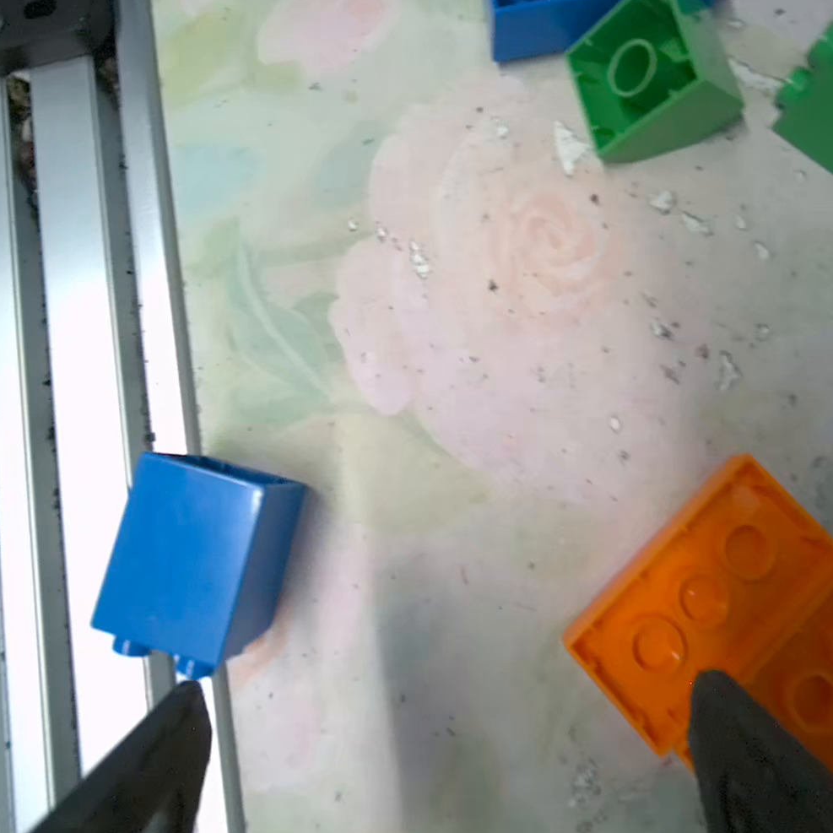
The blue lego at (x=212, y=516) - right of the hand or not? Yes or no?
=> no
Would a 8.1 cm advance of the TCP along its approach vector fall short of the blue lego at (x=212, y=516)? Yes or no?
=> no
